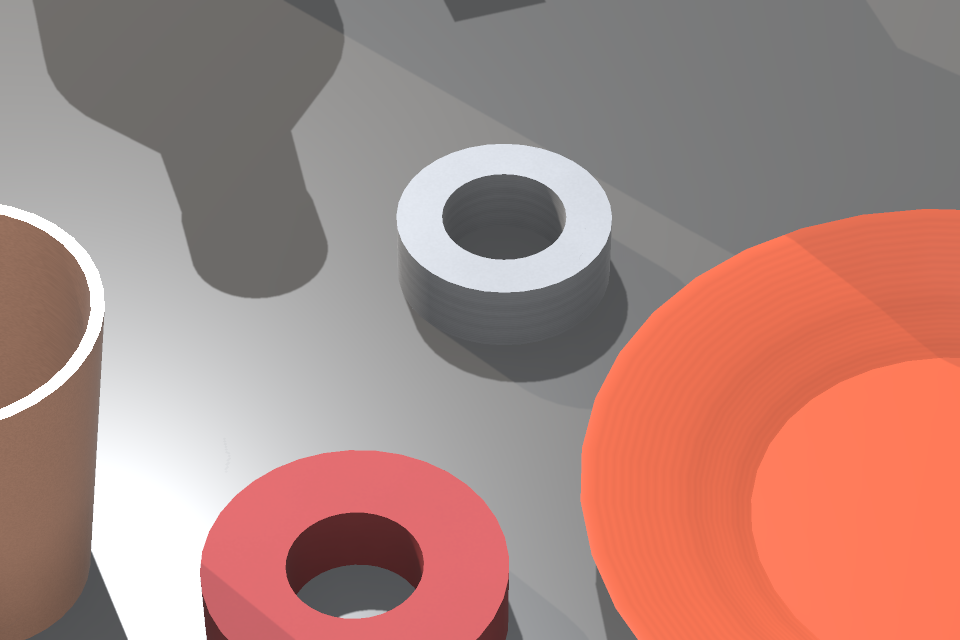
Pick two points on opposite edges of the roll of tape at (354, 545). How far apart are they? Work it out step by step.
True size ~ 7.0 cm
Edge pixels: (205, 545), (505, 545)
Size in the image = 505 - 205 = 300 px
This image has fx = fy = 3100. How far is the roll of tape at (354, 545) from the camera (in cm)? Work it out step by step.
Depth = focal length * true size / size in the image = 3100 * 7.0 / 300 = 72.3 cm
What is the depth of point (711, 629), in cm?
71.2
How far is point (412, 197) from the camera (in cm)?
80.4
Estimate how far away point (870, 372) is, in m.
0.781
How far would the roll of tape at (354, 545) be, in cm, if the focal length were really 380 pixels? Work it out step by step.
Depth = focal length * true size / size in the image = 380 * 7.0 / 300 = 8.9 cm
